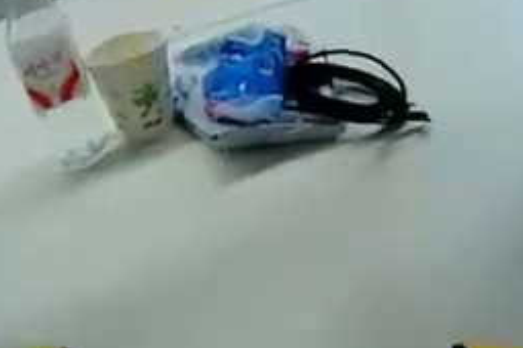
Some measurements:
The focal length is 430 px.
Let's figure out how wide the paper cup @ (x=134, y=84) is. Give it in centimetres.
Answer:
Roughly 5.4 centimetres.
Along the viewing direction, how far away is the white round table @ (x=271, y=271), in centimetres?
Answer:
Roughly 24.5 centimetres.
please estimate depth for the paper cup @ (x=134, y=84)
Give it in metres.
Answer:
Roughly 0.329 metres.
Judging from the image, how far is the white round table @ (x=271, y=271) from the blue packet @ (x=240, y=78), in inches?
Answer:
Roughly 7.9 inches.
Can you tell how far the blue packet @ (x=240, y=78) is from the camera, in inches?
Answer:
Roughly 15.3 inches.
